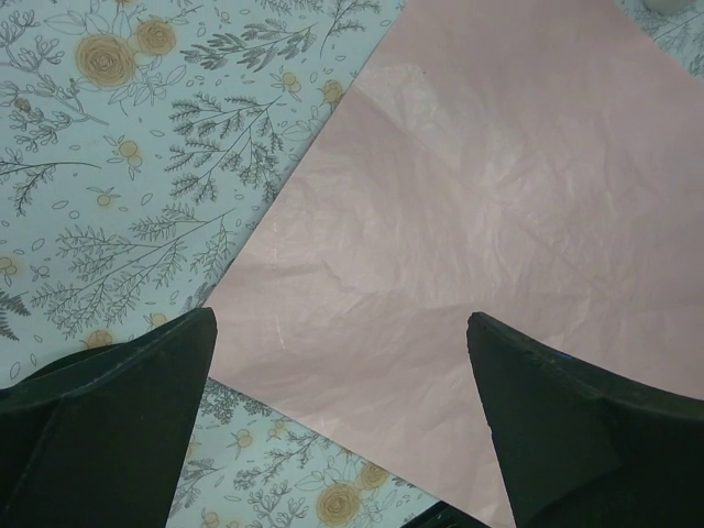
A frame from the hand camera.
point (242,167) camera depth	0.346 m
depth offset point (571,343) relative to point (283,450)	0.088 m
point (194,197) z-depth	0.336 m
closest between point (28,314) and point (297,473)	Point (28,314)
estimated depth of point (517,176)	0.425 m
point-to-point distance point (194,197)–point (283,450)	0.219 m
